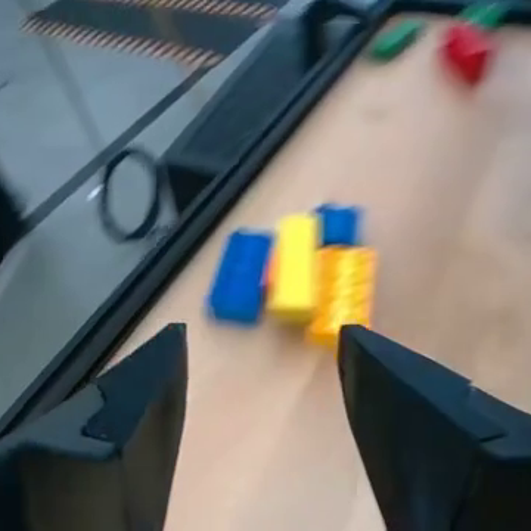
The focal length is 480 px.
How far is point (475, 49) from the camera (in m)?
0.43
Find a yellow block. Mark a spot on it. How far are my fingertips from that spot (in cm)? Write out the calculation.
Where the fingertips would meet: pixel (263, 354), depth ≈ 11.0 cm
Yellow block: pixel (292, 294), depth ≈ 26.9 cm
Ahead = object depth - fingertip depth = 26.9 - 11.0 = 15.9 cm
Right of the fingertips ≈ 3.1 cm
Down from the fingertips ≈ -0.6 cm
Total distance = sqrt(ahead^2 + right^2 + down^2) = sqrt(15.9^2 + 3.1^2 + (-0.6)^2) = 16.2 cm
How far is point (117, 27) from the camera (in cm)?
273.0
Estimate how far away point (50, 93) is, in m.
2.33
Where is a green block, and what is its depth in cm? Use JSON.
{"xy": [394, 42], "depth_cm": 48.8}
